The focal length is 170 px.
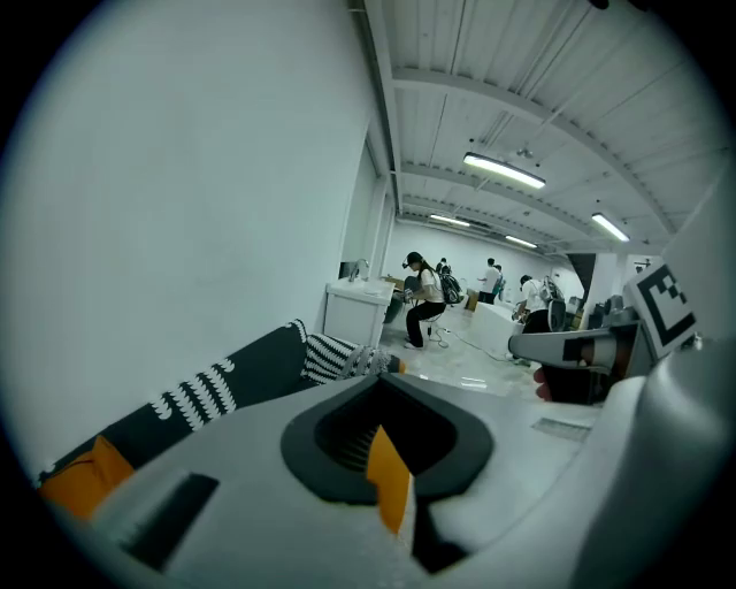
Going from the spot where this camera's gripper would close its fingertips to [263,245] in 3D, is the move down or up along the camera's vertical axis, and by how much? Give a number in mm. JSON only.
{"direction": "up", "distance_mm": 240}

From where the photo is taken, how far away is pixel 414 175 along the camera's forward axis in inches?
103.87

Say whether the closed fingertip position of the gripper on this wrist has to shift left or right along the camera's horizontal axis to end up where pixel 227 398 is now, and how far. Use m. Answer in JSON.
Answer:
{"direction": "left", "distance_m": 0.491}

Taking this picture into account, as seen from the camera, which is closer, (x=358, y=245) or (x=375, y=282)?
(x=375, y=282)

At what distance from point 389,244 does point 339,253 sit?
117.22 inches

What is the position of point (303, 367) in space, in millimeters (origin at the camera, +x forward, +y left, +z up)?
(886, 379, -421)

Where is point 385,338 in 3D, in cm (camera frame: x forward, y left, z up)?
(230.5, -20.0, -63.6)

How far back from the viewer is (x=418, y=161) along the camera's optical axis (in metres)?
2.38

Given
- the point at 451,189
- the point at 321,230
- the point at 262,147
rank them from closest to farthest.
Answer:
1. the point at 262,147
2. the point at 321,230
3. the point at 451,189

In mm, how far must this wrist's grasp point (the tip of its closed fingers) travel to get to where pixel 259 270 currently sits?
702

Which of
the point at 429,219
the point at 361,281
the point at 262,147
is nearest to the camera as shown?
the point at 262,147

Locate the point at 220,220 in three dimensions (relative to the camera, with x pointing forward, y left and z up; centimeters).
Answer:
(40.3, 45.5, 21.7)

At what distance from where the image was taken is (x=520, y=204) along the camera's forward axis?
2.49 m

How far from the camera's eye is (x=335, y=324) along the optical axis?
1.34m

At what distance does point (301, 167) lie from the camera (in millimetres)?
679

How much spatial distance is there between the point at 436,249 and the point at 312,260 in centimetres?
368.7

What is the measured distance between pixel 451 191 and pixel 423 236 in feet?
4.09

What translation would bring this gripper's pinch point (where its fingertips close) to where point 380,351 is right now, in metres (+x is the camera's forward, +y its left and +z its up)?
(0.830, -0.042, -0.280)

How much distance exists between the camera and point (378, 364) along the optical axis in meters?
0.87

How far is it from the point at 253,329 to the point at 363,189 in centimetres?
209.6

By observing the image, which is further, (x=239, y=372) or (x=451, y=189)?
(x=451, y=189)

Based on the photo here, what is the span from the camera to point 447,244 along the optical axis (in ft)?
13.02

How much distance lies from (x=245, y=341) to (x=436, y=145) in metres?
2.89

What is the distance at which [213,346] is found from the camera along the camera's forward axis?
453mm

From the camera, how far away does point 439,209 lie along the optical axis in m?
3.72

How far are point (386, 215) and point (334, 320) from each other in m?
2.95

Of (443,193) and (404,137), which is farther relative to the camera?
(443,193)
